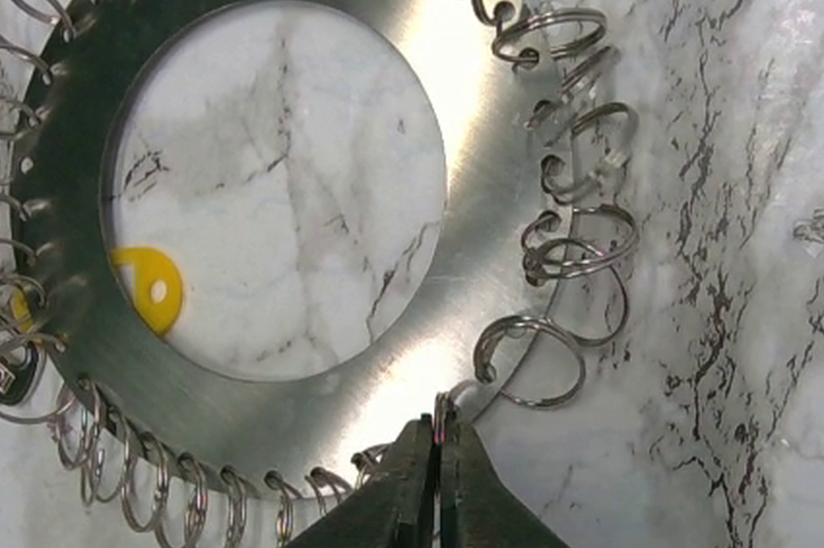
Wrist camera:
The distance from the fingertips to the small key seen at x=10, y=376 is 0.123 meters.
